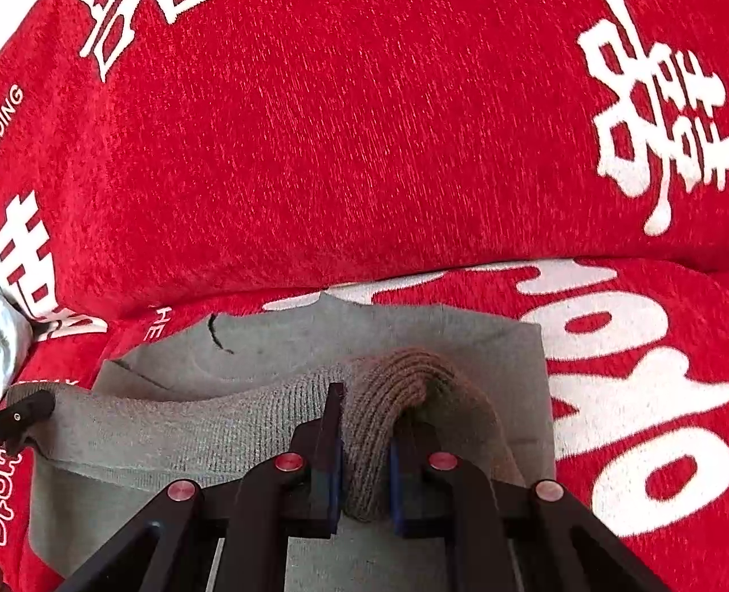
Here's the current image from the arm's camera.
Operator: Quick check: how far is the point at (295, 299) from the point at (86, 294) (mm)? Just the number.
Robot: 283
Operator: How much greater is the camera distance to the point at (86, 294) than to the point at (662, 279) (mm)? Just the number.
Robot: 111
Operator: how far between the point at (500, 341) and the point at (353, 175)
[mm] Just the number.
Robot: 149
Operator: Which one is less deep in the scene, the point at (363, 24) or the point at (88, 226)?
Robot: point at (363, 24)
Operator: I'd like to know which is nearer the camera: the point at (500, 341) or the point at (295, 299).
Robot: point at (500, 341)
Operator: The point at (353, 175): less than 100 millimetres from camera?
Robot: No
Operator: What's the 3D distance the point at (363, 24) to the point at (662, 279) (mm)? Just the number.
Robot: 320
